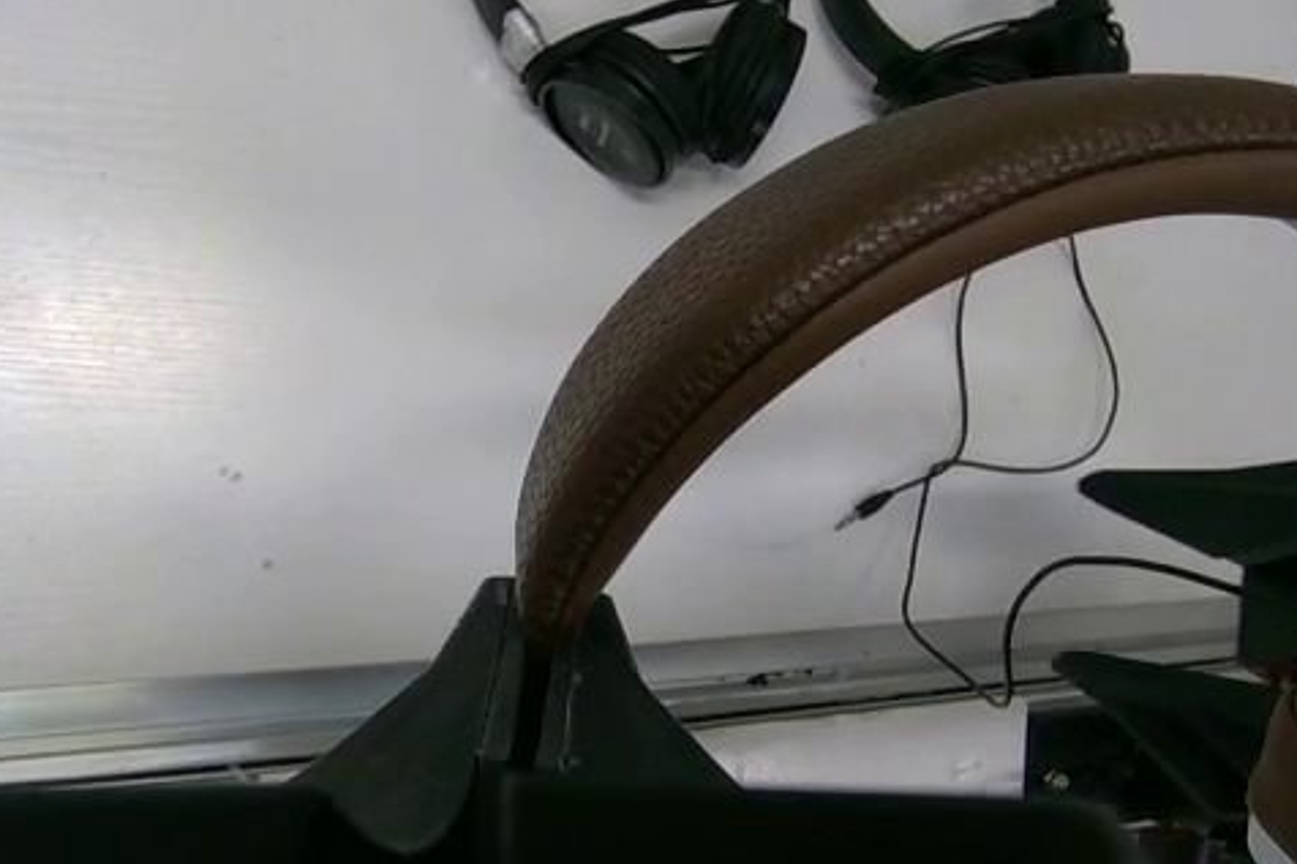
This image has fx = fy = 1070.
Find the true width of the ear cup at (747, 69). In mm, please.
37 millimeters
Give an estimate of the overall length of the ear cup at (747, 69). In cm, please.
around 7.0 centimeters
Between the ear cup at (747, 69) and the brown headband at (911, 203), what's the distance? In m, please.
It comes to 0.373 meters.
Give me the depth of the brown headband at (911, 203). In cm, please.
10.2 centimeters, roughly.
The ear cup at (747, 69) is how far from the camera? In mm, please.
It's about 443 millimeters away.
